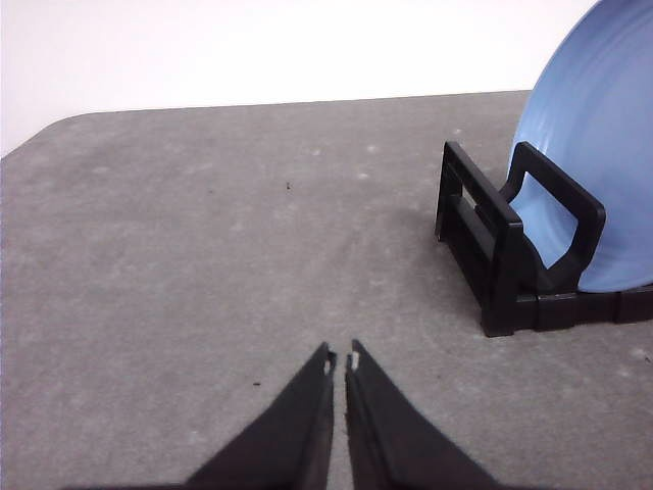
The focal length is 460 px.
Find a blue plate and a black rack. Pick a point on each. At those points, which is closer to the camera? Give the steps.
Blue plate: pixel (588, 112), depth ≈ 33.2 cm
Black rack: pixel (522, 295), depth ≈ 27.8 cm
Comparison: 27.8 < 33.2
Closer to the camera: black rack
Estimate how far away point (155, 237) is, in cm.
38.7
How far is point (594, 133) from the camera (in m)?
0.325
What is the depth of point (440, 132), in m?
0.565
